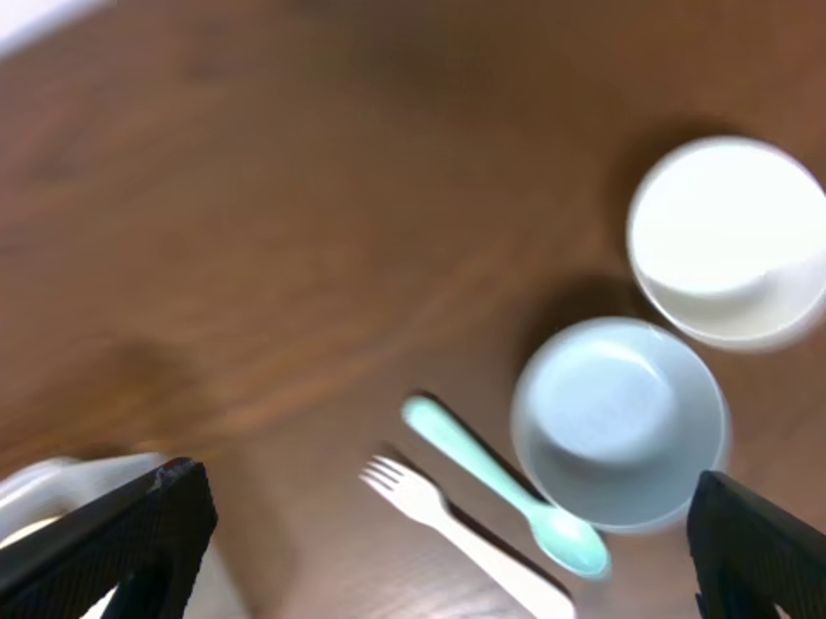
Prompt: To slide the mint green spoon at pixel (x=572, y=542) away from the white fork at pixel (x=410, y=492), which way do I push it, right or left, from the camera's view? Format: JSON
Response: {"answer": "right"}

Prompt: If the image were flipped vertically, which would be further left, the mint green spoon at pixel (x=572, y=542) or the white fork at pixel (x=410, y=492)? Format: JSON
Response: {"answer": "the white fork"}

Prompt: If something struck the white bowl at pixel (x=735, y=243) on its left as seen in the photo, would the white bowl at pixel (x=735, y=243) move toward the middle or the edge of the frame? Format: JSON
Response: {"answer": "the edge"}

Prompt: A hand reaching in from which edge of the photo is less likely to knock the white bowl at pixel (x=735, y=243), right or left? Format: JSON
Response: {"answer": "left"}

